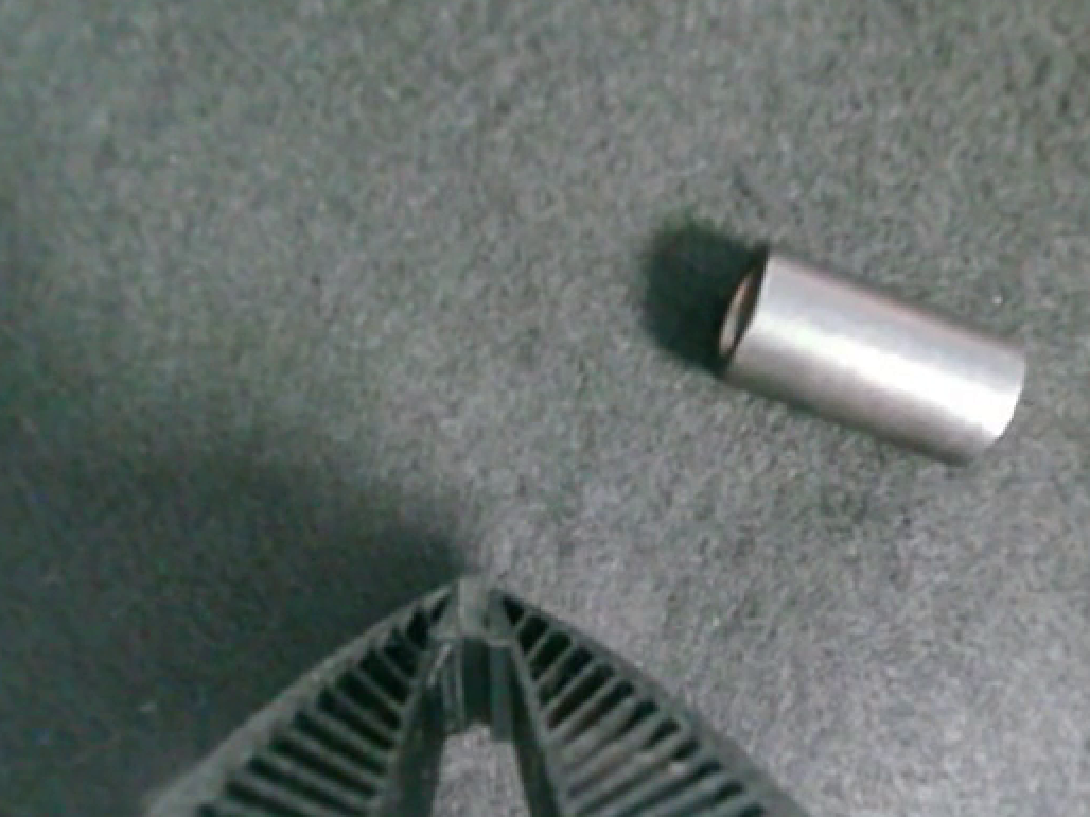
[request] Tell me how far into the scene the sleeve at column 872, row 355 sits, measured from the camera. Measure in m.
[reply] The z-distance from the camera to the sleeve at column 872, row 355 is 0.117 metres.
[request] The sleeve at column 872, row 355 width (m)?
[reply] Edge to edge, the sleeve at column 872, row 355 spans 0.016 metres.
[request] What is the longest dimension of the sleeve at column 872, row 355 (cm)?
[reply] The longest visible dimension of the sleeve at column 872, row 355 is 3.7 centimetres.
